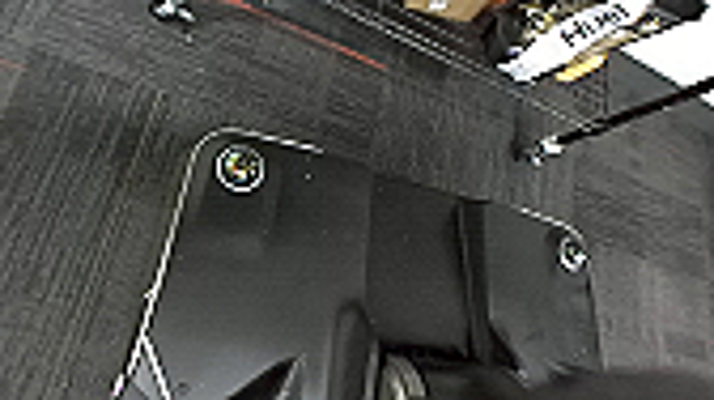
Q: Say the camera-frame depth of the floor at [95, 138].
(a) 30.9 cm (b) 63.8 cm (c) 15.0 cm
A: b
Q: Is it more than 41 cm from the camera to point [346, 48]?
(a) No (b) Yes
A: b
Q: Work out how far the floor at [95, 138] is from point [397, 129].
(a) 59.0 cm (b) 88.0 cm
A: a
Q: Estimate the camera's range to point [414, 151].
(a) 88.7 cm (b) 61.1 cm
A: a
